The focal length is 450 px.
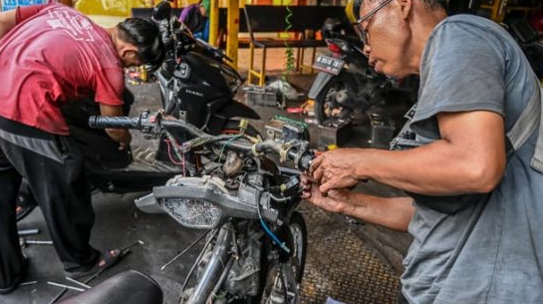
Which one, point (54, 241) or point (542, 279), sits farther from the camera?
point (54, 241)

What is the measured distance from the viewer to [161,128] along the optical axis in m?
1.91

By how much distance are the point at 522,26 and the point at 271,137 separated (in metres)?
4.57

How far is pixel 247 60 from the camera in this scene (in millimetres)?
9090

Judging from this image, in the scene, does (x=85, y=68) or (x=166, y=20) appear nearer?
(x=85, y=68)

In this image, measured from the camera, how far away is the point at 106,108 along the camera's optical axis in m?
2.65

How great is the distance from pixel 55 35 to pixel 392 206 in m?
2.06

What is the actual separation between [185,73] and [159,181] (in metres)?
1.05

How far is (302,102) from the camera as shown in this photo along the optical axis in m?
6.99

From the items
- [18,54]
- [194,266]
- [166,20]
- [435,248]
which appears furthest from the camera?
[166,20]

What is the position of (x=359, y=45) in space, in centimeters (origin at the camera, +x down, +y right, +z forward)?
(-136, 112, 574)

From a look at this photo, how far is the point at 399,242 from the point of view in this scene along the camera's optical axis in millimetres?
3654

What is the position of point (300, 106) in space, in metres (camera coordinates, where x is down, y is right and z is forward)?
(-0.69, 0.44, 6.81)

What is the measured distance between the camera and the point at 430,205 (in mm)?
1279

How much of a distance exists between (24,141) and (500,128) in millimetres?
2407

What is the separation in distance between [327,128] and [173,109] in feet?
6.48

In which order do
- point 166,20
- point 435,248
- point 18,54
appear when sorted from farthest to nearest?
1. point 166,20
2. point 18,54
3. point 435,248

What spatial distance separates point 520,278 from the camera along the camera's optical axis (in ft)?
4.17

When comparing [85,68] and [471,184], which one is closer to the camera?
[471,184]

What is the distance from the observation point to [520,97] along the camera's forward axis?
118 centimetres

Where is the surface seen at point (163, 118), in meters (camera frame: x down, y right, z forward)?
(-0.15, -0.46, 1.93)

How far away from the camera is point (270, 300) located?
7.95 feet

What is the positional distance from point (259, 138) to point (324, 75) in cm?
385
